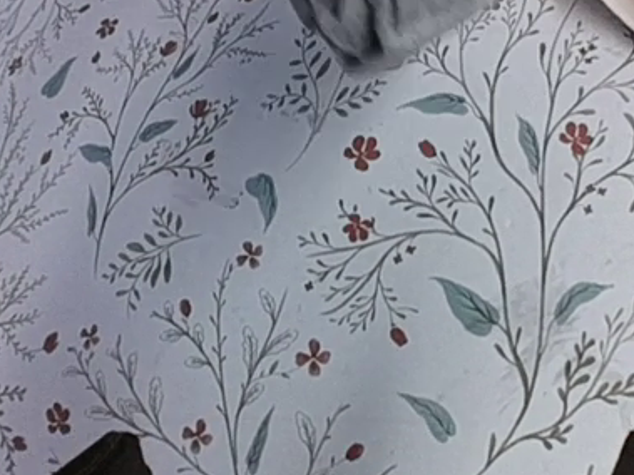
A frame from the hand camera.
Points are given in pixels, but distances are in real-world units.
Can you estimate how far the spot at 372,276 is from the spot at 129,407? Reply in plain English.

The distance separating the spot at 129,407 and the spot at 372,276 is roughly 12.7 cm.

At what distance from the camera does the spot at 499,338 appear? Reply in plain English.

The depth of the spot at 499,338 is 21.2 cm.

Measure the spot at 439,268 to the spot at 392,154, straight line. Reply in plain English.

The straight-line distance between the spot at 439,268 and the spot at 392,154 is 5.6 cm.

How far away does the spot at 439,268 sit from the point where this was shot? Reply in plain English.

Looking through the camera, the spot at 439,268 is about 22.8 cm away.

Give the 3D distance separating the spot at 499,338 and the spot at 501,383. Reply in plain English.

The vector from the spot at 499,338 to the spot at 501,383 has a length of 1.8 cm.

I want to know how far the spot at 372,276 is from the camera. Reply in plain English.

Seen from the camera, the spot at 372,276 lies at a depth of 23.5 cm.

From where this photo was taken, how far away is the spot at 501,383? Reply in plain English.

The spot at 501,383 is at a depth of 20.7 cm.

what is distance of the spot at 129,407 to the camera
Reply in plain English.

The range from the camera to the spot at 129,407 is 24.7 cm.

